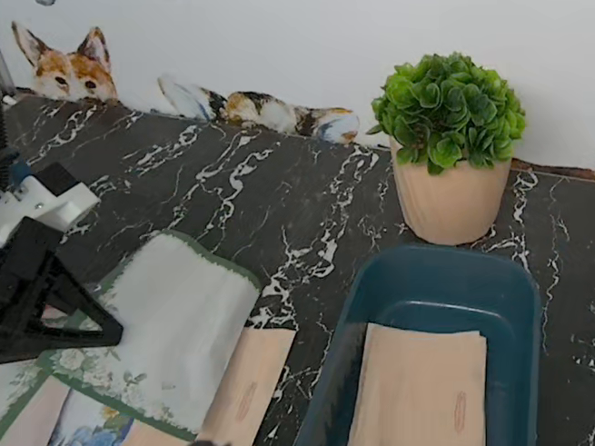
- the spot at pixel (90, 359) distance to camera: 0.58 m
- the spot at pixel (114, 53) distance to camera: 0.92 m
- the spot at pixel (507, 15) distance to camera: 0.65 m
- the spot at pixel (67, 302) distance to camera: 0.53 m
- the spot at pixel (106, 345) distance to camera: 0.54 m
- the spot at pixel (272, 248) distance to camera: 0.69 m
